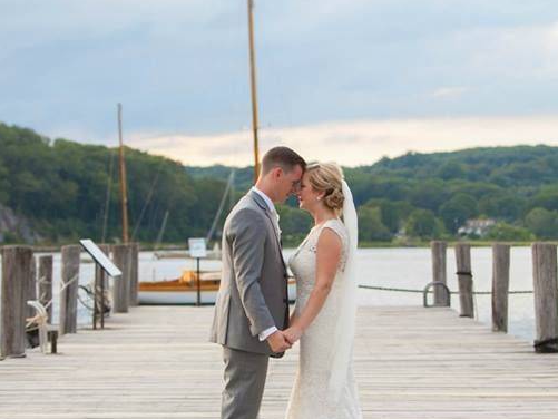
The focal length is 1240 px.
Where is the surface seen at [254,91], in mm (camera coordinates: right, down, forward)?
(-670, -3220, 34155)

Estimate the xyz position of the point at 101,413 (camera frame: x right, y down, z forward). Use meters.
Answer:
(-1.29, 1.49, 9.02)

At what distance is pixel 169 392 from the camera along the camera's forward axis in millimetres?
10228

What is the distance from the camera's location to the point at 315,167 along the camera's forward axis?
5748 mm

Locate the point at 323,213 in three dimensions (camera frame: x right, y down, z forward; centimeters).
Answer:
(21, 2, 573)

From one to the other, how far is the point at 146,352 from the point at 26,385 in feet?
9.81

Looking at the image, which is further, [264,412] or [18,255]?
[18,255]

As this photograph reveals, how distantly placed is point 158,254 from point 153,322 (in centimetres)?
3718

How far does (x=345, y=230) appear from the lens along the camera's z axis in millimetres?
5706

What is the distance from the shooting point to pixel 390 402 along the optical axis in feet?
31.1

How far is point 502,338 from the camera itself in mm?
14334

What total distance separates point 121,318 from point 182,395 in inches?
361

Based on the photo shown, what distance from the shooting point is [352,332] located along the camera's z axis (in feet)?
19.0

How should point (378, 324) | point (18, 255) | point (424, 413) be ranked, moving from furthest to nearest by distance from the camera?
point (378, 324)
point (18, 255)
point (424, 413)

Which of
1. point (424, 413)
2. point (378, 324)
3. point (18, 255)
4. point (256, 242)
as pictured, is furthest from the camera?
point (378, 324)

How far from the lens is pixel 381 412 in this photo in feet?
29.4

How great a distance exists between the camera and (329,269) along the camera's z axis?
5663 mm

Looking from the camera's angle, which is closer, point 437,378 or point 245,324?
point 245,324

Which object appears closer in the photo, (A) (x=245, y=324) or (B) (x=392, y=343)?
(A) (x=245, y=324)

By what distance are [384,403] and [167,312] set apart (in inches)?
435

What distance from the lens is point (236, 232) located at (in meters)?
5.57

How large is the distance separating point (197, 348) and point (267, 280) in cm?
857

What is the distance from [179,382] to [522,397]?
3051 mm
